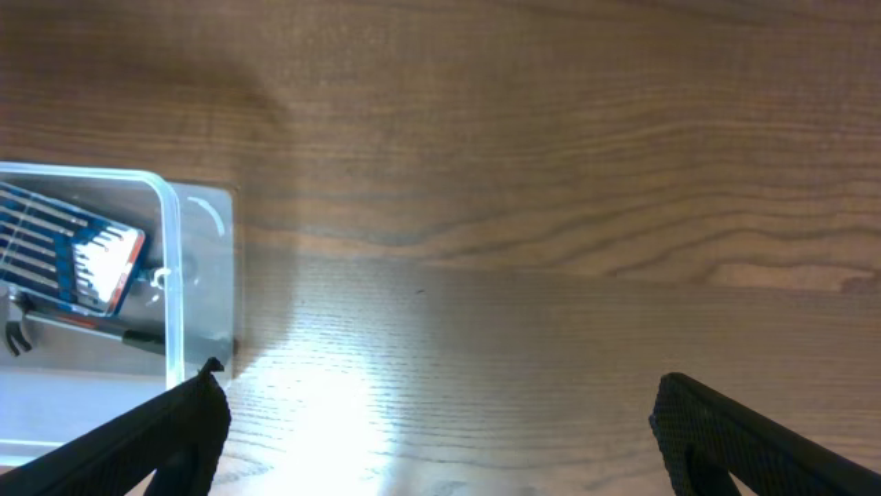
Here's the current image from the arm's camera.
- remaining stroke from the jaw tips to the container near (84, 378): 21.9 cm
- the container left-right relation to gripper: Left
